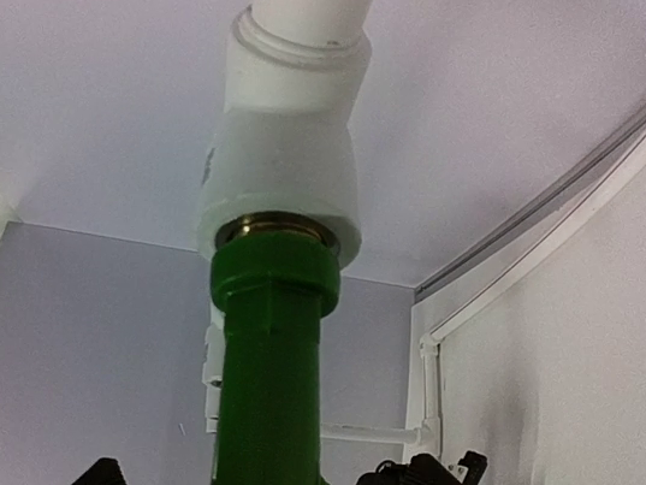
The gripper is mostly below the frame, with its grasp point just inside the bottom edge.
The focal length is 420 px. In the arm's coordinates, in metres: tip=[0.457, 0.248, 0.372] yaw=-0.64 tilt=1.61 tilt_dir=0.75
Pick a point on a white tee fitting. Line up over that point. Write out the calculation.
White tee fitting: at (280, 157)
Where the gripper would land: right of the image
Gap right in the image ≈ 0.074 m, ignoring height (the point only appears left of the landing spot because of the viewpoint)
Gap up in the image ≈ 0.009 m
Image right, in the arm's axes = (cos(yaw), sin(yaw)) = (cos(-0.64), sin(-0.64)) = (0.802, -0.597)
Image up, in the arm's axes = (-sin(yaw), cos(yaw)) = (0.597, 0.802)
Move = gap right × image right + gap up × image up = 0.074 × (0.802, -0.597) + 0.009 × (0.597, 0.802) = (0.065, -0.037) m
Goal = tip + move = (0.457, 0.248) + (0.065, -0.037) = (0.522, 0.211) m
Distance to move = √(0.065² + (-0.037)²) = 0.075 m
Lined up to begin with (within 0.02 m)? 0.075 ≥ 0.02, so no
